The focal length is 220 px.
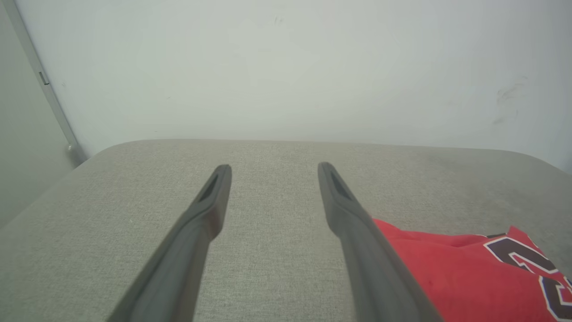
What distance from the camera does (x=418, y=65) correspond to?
61.4 cm

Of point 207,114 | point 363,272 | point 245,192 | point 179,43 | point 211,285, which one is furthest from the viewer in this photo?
point 207,114

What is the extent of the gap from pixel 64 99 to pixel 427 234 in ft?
3.241

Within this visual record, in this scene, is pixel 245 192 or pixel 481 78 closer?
pixel 245 192

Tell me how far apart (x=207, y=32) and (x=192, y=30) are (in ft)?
0.127

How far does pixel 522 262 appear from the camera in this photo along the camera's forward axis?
0.699 ft

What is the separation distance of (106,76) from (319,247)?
29.06 inches

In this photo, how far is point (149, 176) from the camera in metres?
0.379

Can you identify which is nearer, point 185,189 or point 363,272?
point 363,272

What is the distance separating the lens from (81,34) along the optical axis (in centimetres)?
55.4

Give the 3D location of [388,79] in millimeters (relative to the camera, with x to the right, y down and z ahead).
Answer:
(304, -215, 634)

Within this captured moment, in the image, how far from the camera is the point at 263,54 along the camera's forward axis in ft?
1.944

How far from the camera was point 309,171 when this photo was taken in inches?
15.91

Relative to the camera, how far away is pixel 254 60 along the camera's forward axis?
59.9 cm

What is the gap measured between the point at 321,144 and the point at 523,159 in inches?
19.99

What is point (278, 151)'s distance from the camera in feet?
1.548

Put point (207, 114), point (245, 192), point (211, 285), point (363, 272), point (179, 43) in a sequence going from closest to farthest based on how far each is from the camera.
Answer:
point (363, 272) → point (211, 285) → point (245, 192) → point (179, 43) → point (207, 114)

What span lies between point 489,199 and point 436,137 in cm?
44.0

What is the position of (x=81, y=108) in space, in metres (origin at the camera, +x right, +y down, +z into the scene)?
(-0.643, -0.140, 0.667)

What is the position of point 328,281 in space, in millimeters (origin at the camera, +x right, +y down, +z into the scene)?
(48, 140, 236)

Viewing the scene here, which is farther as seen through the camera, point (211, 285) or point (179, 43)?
point (179, 43)

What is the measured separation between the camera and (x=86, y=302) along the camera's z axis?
205 mm

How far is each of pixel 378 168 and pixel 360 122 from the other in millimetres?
312
